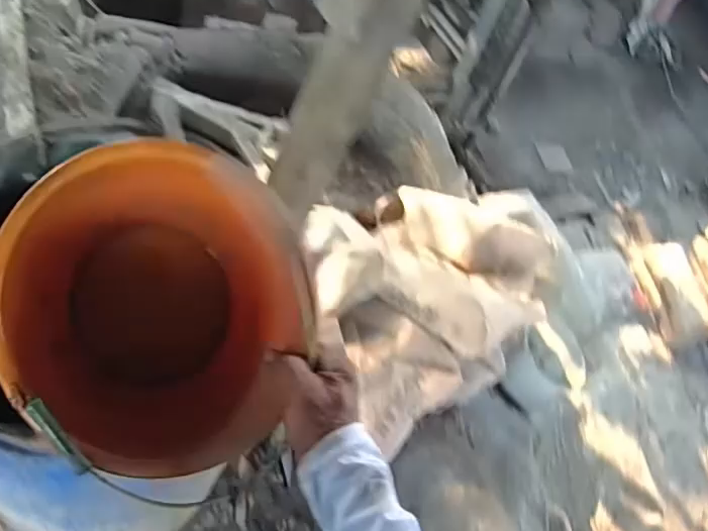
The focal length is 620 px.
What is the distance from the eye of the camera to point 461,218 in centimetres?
205.1

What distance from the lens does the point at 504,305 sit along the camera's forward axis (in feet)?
5.71

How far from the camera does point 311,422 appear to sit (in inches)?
19.36

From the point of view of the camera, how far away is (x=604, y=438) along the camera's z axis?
2.65 meters

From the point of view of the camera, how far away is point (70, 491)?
0.73m

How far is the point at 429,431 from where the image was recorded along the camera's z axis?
6.364 ft

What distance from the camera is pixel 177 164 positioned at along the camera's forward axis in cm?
51.6

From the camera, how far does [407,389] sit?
5.526 feet
